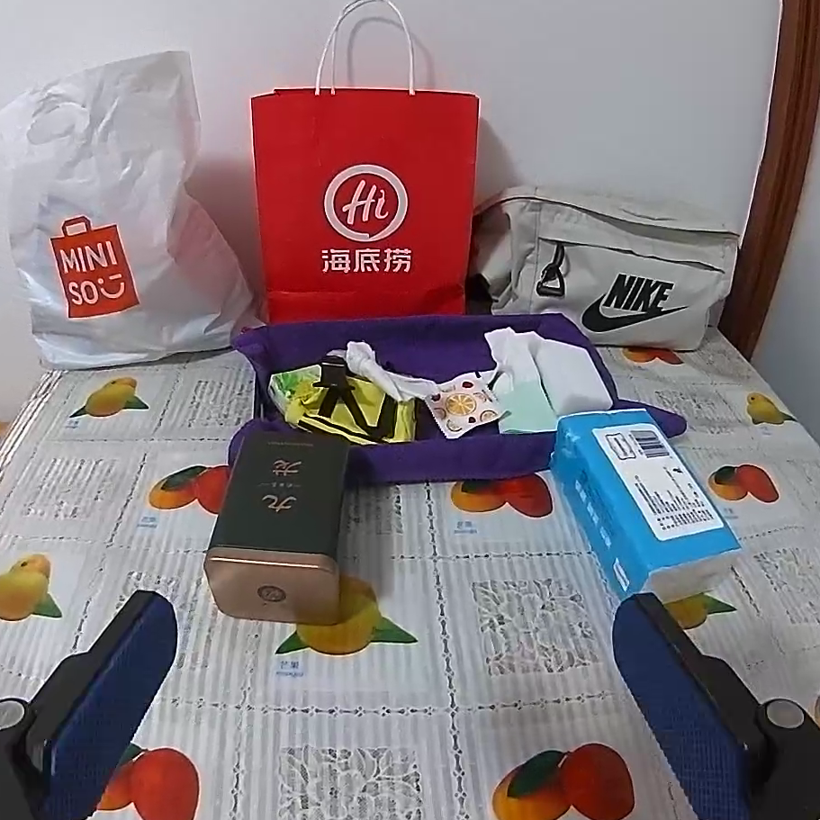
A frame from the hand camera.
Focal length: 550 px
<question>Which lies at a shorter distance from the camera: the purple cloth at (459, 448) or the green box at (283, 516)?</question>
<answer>The green box</answer>
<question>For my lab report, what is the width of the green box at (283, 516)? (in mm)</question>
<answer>79 millimetres</answer>
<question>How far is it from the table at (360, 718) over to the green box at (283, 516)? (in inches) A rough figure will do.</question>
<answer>5 inches</answer>
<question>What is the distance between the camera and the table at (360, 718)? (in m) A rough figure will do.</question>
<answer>0.29 metres</answer>
